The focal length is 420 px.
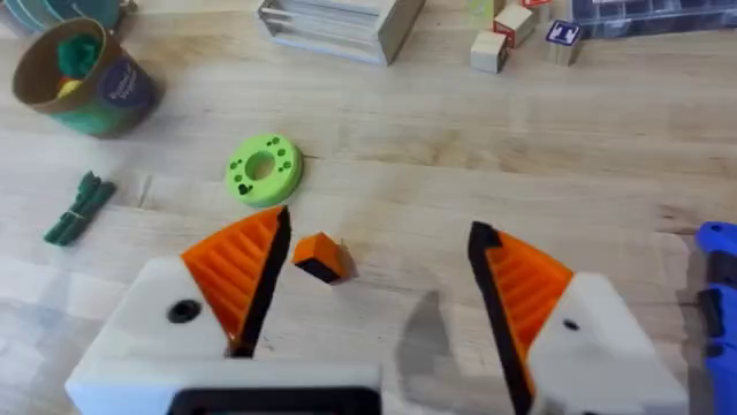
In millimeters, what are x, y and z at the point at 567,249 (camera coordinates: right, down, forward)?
(175, 44, 380)

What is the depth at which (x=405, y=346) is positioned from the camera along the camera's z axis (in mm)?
384

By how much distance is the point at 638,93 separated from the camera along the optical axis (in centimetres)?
41.8

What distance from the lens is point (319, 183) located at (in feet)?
1.554

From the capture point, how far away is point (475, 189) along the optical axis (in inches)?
16.68

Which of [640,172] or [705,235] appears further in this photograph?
[640,172]

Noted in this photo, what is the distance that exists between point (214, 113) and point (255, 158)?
0.116 metres

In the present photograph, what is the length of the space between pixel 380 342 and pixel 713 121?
1.214 feet

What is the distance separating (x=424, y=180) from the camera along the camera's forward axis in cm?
44.2

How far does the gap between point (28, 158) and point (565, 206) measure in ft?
2.399

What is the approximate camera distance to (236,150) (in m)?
0.499

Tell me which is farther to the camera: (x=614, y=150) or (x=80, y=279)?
(x=80, y=279)

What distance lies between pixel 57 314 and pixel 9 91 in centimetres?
44.2

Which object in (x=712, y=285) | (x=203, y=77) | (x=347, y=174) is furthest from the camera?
(x=203, y=77)

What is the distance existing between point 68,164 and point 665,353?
0.732m

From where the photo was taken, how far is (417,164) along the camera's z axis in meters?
0.452

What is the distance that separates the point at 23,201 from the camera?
0.589 meters

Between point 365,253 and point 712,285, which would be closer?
point 712,285

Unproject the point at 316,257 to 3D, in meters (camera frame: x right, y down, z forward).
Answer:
(-0.048, 0.047, 0.351)

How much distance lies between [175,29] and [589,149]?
0.609 meters

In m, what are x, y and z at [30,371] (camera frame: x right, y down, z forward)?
(-0.390, 0.194, 0.478)

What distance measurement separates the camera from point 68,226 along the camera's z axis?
1.718 ft

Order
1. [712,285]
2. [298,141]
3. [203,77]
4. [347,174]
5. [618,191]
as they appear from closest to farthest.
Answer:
[712,285]
[618,191]
[347,174]
[298,141]
[203,77]
